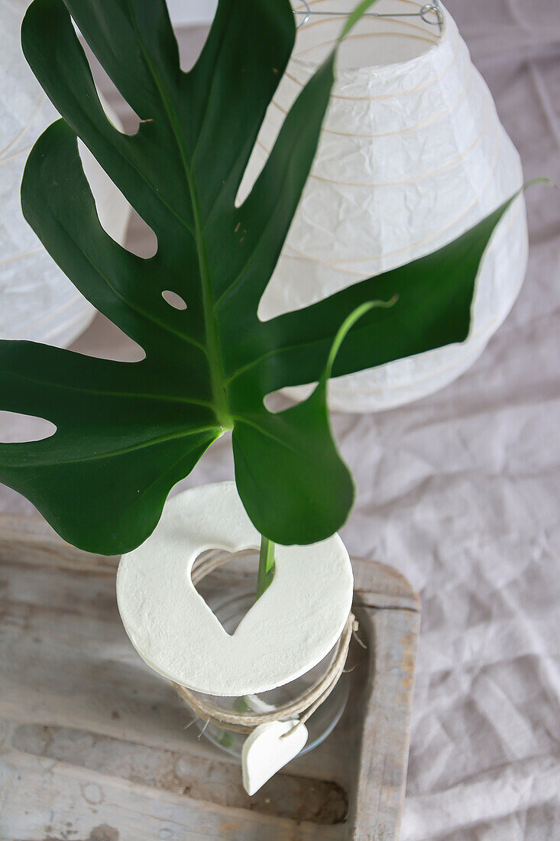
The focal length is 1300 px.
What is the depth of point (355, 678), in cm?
64.0
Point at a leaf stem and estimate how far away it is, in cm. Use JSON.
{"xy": [265, 566], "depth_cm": 54.4}
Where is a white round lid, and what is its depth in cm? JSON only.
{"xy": [263, 627], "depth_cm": 53.5}
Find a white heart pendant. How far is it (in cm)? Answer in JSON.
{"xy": [270, 751], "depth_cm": 53.7}
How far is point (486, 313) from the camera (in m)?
0.726
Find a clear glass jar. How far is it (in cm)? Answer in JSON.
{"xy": [230, 615], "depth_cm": 63.1}
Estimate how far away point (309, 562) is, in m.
0.553
